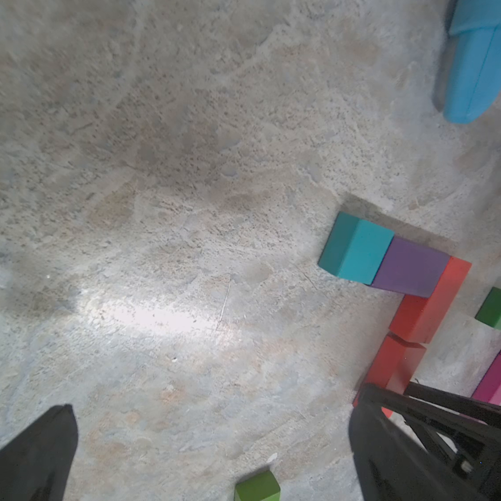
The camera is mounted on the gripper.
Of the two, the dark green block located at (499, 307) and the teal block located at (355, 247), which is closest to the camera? The teal block
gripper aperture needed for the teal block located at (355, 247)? 3.1 centimeters
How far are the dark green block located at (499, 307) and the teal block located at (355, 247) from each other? 19.5 centimeters
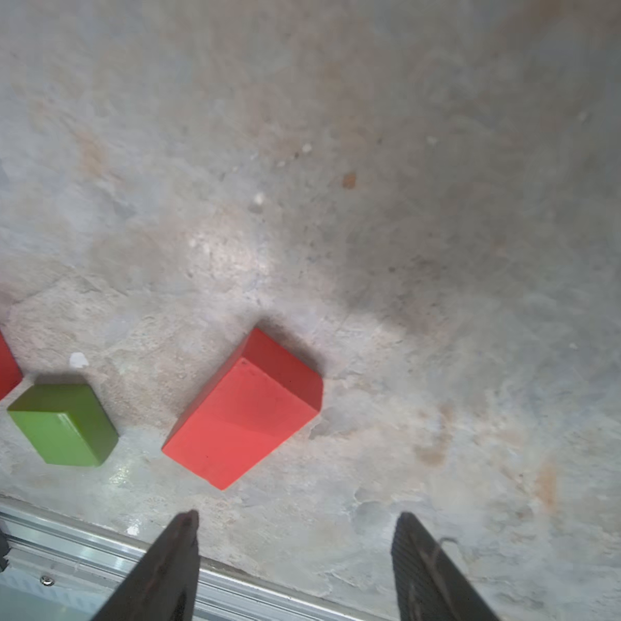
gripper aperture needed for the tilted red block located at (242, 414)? 3.2 centimeters
